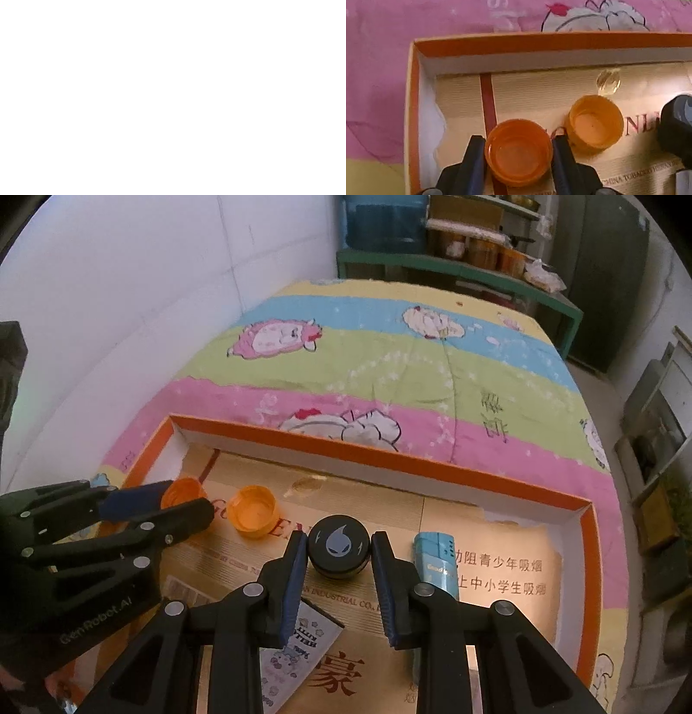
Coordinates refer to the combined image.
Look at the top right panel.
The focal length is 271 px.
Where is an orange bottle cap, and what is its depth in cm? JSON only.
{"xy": [518, 158], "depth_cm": 12.0}
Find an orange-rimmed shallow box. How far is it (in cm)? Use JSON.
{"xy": [594, 42], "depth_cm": 14.5}
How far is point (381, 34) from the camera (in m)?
0.159
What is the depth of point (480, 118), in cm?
13.8
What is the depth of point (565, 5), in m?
0.193
